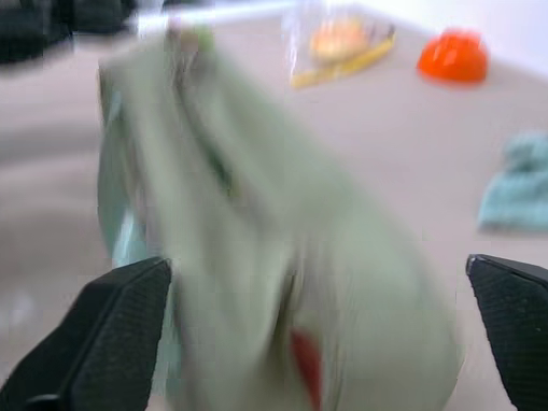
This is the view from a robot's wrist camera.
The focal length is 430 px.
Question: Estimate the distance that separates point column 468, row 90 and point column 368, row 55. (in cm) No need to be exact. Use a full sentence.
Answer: A straight line from point column 468, row 90 to point column 368, row 55 would be 16 cm long.

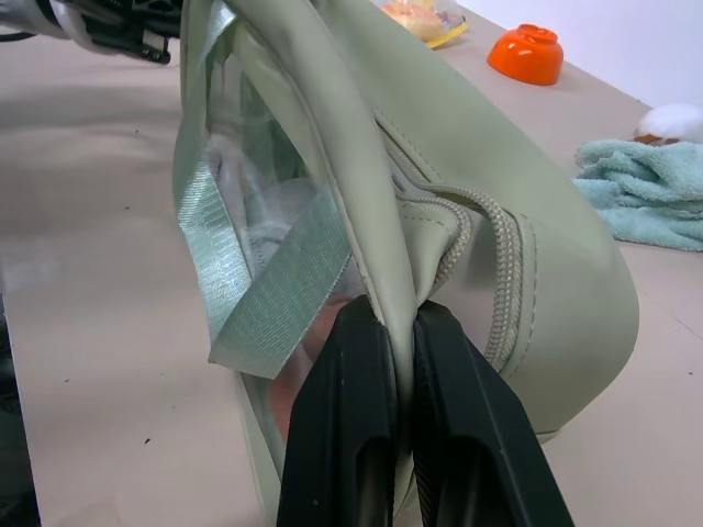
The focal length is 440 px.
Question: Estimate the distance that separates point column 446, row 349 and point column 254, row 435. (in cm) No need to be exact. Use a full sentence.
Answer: A straight line from point column 446, row 349 to point column 254, row 435 would be 16 cm long.

